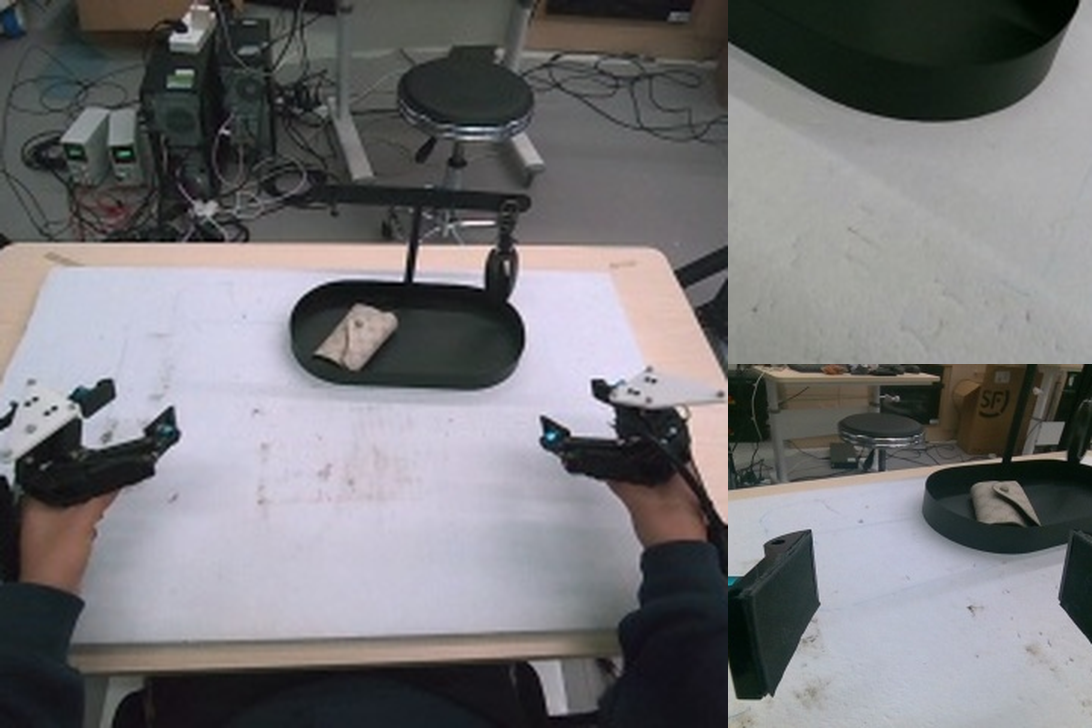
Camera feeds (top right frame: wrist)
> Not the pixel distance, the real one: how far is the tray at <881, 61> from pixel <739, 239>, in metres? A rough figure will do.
approx. 0.08 metres
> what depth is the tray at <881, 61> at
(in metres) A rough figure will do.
approx. 0.22 metres
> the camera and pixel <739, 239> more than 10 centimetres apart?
yes
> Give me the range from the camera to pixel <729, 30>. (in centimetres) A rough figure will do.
approx. 24 centimetres
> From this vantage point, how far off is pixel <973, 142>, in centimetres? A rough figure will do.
approx. 23 centimetres
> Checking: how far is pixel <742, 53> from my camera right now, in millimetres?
approx. 243 millimetres
